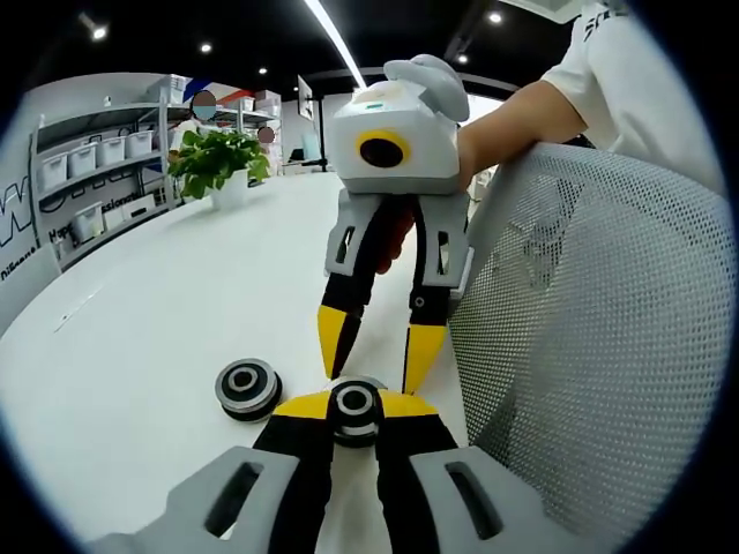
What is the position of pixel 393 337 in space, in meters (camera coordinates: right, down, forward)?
(0.023, 0.046, 0.194)

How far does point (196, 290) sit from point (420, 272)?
0.273 metres

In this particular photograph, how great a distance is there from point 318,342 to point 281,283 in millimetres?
112

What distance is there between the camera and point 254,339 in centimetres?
18.8

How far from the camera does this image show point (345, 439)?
4.27 inches

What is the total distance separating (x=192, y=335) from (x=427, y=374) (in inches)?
8.31

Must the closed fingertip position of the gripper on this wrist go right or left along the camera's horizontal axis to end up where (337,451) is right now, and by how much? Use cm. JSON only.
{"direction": "left", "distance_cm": 1.8}

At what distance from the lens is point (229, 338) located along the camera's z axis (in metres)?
0.187

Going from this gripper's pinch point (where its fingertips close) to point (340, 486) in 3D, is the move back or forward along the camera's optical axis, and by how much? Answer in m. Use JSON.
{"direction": "back", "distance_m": 0.025}

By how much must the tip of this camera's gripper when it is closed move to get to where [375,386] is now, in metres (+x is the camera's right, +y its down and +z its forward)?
(0.003, 0.001, 0.015)

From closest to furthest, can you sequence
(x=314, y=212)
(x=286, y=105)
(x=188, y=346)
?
(x=188, y=346)
(x=314, y=212)
(x=286, y=105)

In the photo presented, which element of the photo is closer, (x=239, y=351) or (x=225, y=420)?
(x=225, y=420)

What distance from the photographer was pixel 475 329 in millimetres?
196

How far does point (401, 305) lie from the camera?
23.3 centimetres

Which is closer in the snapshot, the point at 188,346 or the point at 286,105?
the point at 188,346

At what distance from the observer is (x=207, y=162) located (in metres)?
0.580

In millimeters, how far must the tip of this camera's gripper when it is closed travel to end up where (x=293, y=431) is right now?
51

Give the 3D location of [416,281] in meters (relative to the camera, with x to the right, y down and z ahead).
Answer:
(0.030, 0.000, 0.142)

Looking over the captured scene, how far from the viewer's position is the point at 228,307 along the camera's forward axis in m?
0.227

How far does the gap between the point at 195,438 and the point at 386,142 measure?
0.205m

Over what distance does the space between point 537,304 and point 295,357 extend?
18.6 centimetres

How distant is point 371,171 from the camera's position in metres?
0.130

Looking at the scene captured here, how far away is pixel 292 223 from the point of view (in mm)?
490

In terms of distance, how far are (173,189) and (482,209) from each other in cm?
277.7

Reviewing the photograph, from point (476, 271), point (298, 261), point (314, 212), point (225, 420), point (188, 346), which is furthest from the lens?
point (314, 212)

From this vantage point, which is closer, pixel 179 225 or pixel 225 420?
pixel 225 420

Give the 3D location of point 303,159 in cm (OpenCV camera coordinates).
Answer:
(-54.1, -106.1, 189.7)
